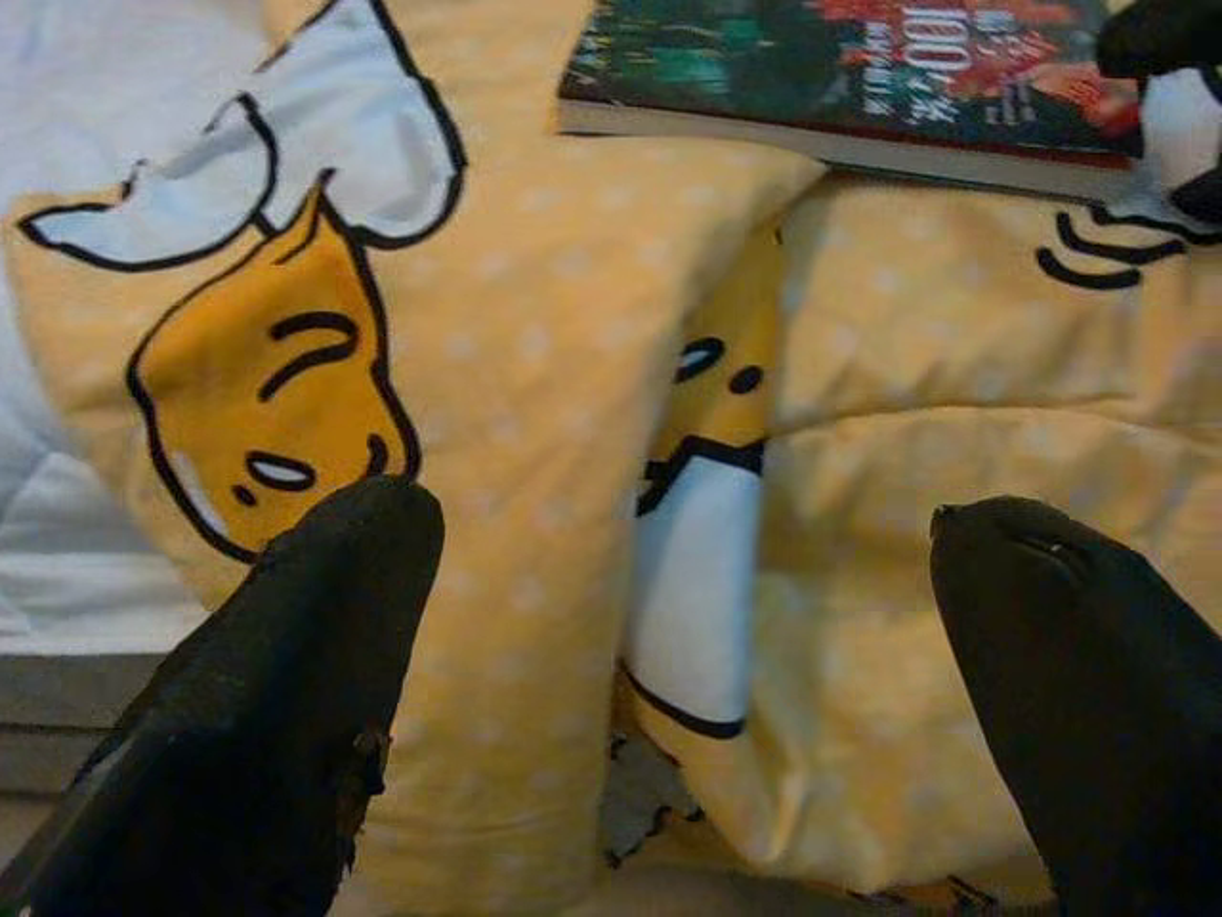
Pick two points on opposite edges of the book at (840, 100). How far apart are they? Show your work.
Real size ≈ 20.4 cm
Edge pixels: (560, 100), (1138, 100)
Apparent size = 1138 - 560 = 578 px
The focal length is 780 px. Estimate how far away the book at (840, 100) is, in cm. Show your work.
Distance = focal length × real size / apparent size = 780 × 20.4 / 578 = 27.5 cm
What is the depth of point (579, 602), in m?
0.235
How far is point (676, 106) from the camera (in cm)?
26.6
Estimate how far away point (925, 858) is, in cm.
28.9
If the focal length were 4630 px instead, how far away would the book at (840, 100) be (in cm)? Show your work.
Distance = focal length × real size / apparent size = 4630 × 20.4 / 578 = 163.4 cm
